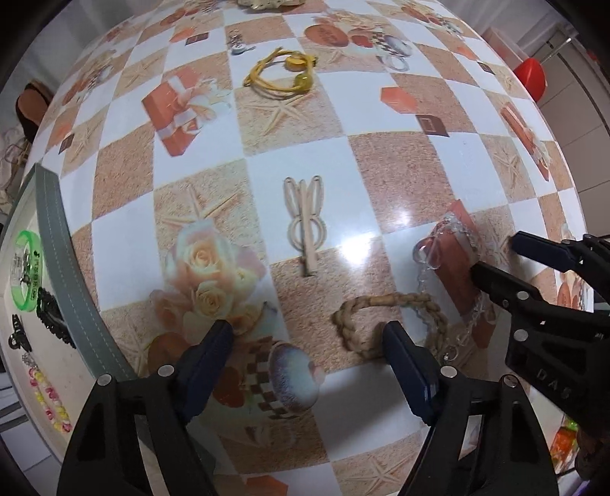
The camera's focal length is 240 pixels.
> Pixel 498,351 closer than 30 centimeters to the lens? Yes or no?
Yes
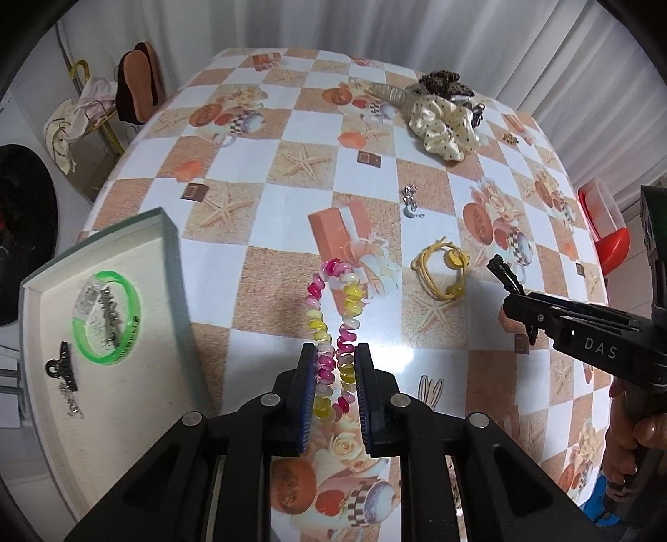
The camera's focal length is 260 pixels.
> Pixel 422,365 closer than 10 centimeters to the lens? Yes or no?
No
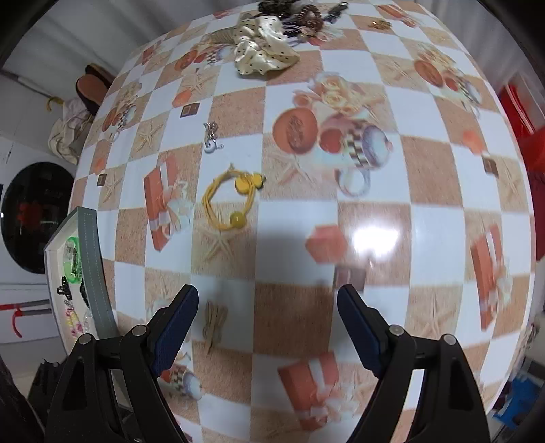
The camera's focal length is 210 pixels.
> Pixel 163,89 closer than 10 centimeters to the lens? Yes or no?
No
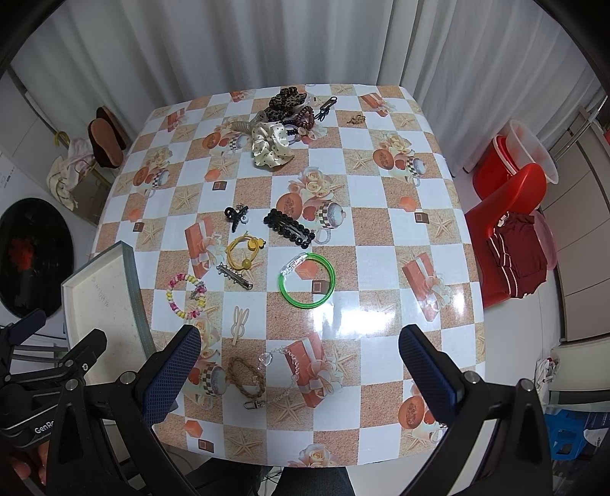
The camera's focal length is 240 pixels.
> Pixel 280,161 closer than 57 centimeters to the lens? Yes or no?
Yes
